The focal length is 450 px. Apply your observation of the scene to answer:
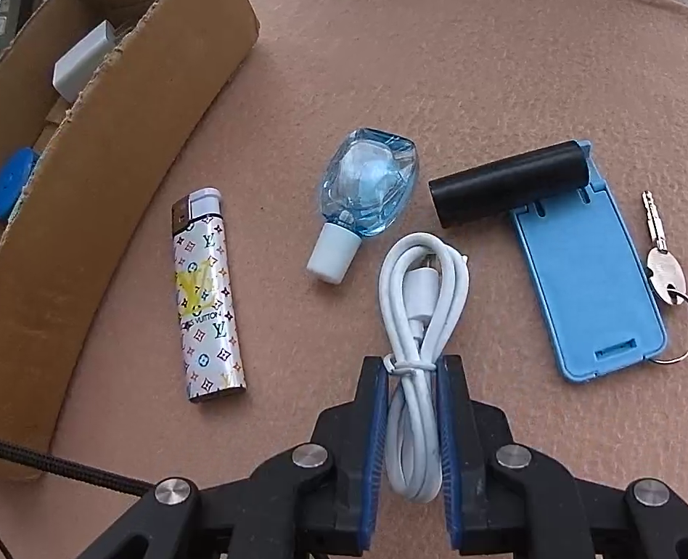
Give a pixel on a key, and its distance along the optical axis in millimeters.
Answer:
[663,266], 118 millimeters

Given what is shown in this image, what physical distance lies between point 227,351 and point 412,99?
0.395 ft

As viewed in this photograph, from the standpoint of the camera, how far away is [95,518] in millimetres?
154

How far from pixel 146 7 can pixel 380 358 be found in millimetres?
251

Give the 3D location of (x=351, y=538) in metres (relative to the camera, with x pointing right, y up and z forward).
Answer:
(0.000, -0.044, 0.067)

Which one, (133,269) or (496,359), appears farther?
(133,269)

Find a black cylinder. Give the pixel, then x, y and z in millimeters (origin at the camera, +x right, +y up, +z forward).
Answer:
(507, 184), at (51, 30, 131)

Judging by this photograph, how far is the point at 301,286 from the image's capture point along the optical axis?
0.158 m

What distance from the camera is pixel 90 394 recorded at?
0.172m

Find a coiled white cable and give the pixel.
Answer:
[422,302]

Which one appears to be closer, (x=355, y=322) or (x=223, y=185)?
(x=355, y=322)

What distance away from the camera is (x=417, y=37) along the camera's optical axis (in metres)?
0.182

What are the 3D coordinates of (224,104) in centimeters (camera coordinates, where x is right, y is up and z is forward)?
(-6.0, 8.3, 20.1)

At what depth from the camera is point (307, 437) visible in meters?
0.141

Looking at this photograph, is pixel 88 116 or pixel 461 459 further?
pixel 88 116

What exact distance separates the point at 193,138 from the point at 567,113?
0.546 ft

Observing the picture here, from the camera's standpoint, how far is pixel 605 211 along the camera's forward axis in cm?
12.8

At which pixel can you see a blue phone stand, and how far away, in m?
(591, 287), 0.123 m

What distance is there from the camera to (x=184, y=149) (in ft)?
0.650

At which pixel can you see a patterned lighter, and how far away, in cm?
(207, 296), 15.6 cm

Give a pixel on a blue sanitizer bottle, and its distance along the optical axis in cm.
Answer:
(366, 193), 14.6 cm

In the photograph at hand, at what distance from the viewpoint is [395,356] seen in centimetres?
11.6
